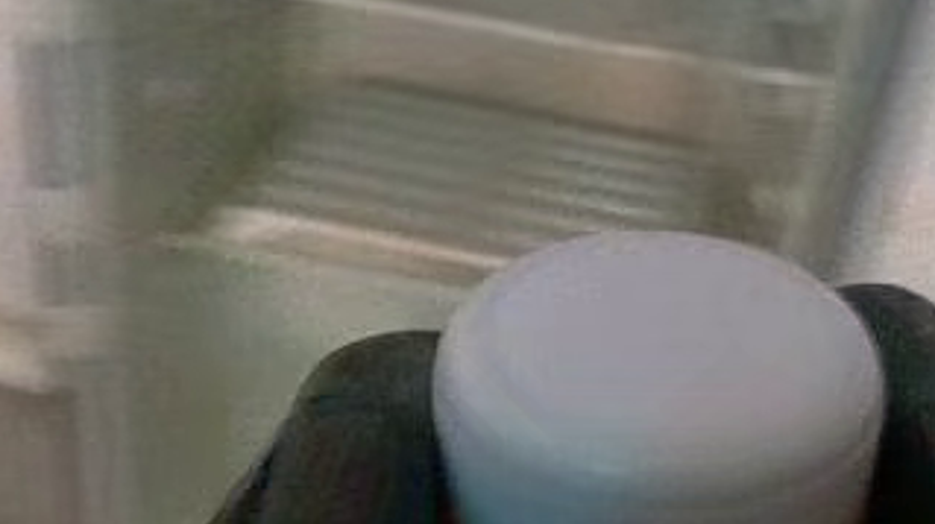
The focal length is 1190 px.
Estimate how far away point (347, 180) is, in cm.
81.2
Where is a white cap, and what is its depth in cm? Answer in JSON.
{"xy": [660, 402], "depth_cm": 6.9}
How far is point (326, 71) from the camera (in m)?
0.94
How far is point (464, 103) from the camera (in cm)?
92.9
